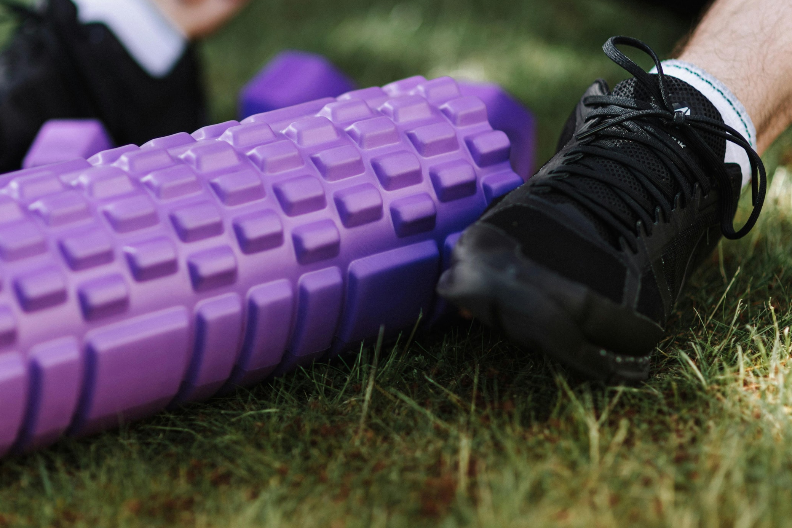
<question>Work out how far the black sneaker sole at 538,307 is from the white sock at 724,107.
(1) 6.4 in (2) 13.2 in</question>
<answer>(1) 6.4 in</answer>
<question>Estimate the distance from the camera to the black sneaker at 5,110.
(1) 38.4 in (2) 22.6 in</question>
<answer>(1) 38.4 in</answer>
